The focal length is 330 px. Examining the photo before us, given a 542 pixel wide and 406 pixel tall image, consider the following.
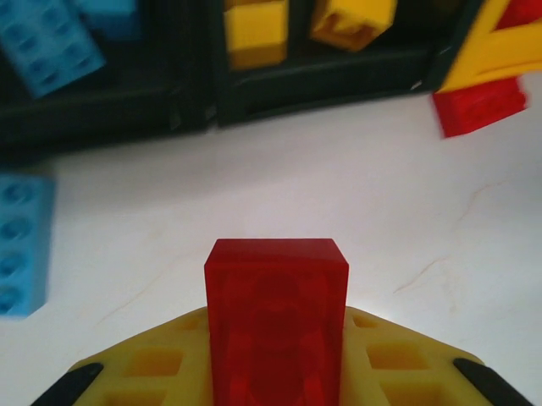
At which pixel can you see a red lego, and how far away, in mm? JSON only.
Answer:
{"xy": [277, 305], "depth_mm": 72}

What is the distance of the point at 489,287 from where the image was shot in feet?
0.724

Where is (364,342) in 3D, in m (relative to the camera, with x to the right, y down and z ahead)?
(0.020, 0.030, 0.071)

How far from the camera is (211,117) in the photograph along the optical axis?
14.2cm

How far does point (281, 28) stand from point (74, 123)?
100mm

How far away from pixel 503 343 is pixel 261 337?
0.757ft

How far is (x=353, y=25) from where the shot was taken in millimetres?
165

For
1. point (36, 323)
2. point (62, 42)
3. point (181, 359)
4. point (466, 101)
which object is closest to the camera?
point (181, 359)

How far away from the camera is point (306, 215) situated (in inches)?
7.60

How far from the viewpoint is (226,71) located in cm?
13.0

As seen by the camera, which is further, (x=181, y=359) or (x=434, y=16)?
(x=434, y=16)

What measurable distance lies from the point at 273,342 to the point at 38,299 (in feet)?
0.465

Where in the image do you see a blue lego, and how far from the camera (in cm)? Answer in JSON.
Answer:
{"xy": [51, 51], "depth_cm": 14.3}

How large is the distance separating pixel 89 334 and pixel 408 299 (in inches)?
7.28

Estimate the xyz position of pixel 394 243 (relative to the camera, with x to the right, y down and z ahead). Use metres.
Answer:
(0.076, 0.025, 0.205)

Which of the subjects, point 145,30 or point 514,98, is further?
point 514,98

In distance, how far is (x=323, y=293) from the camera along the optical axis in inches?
2.85

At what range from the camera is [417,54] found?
15.3 centimetres

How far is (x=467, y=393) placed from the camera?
0.054m
